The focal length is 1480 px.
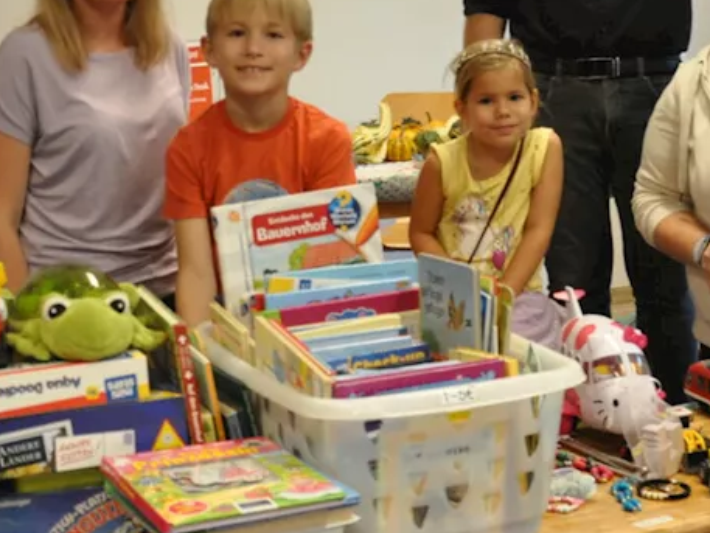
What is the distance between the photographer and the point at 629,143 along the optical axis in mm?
3095

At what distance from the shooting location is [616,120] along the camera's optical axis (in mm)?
3094

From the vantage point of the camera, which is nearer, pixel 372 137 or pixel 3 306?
pixel 3 306

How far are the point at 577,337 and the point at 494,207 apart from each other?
1.83 feet

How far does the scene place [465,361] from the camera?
71.9 inches

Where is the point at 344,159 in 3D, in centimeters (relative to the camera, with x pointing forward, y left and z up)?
(248, 2, 18)

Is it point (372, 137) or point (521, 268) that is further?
point (372, 137)

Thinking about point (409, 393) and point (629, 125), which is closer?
point (409, 393)

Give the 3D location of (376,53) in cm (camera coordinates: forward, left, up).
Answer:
(575, -9, 83)

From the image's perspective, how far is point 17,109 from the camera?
2.46 m

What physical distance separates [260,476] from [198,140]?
0.85m

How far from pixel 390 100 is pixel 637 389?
129 inches

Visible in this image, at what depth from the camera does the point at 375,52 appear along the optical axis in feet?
18.9

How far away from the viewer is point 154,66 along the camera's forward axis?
2.55m

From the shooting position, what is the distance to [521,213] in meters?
2.72

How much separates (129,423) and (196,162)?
689mm

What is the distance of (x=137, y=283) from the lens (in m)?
2.54

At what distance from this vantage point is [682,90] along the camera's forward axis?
2.59 m

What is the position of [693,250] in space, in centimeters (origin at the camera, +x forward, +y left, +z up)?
(250, -58, 3)

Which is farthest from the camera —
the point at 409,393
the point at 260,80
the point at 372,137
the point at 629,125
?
the point at 372,137

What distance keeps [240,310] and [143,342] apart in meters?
0.26

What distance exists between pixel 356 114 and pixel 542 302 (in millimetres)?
3353

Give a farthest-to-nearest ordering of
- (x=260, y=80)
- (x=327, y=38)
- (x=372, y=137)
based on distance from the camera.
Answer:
1. (x=327, y=38)
2. (x=372, y=137)
3. (x=260, y=80)
